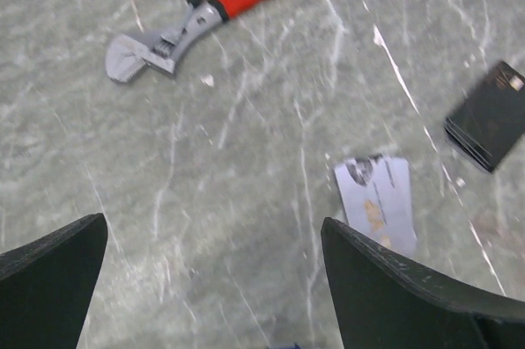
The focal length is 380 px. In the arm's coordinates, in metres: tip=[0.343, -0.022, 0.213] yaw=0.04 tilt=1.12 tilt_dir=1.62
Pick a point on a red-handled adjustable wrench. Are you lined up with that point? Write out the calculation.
Red-handled adjustable wrench: at (139, 49)
Spot straight below the gripper: (223, 249)
Gap right in the picture ≈ -0.083 m
Gap up in the picture ≈ 0.185 m
Picture right, in the arm's axes = (cos(yaw), sin(yaw)) = (cos(0.04), sin(0.04)) = (0.999, 0.040)
Picture up, in the arm's axes = (-sin(yaw), cos(yaw)) = (-0.040, 0.999)
Move = gap right × picture right + gap up × picture up = -0.083 × (0.999, 0.040) + 0.185 × (-0.040, 0.999) = (-0.090, 0.181) m
New position = tip + move = (0.343, -0.022) + (-0.090, 0.181) = (0.253, 0.159) m
Distance to move = √((-0.090)² + 0.181²) = 0.202 m
Lined up (within 0.02 m)? 0.202 ≥ 0.02, so no
